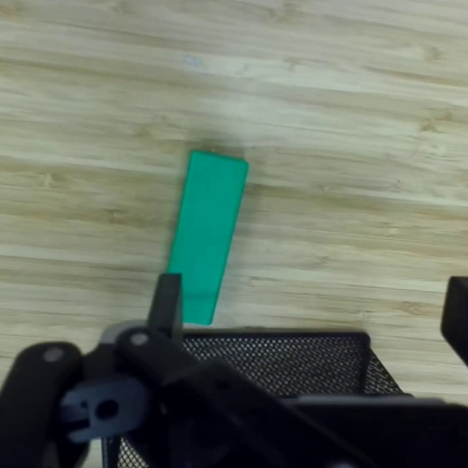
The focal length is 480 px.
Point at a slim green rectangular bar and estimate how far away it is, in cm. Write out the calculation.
Location: (215, 178)
Endpoints: (187, 321), (220, 155)
Span in the image = sqrt((220 - 187)^2 + (321 - 155)^2) = 169 px
True span: about 8.8 cm
Distance = focal length * true span / span in the image = 480 * 8.8 / 169 = 25.0 cm
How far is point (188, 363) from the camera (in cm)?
10.4
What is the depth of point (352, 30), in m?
0.24
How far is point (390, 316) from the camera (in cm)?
28.9
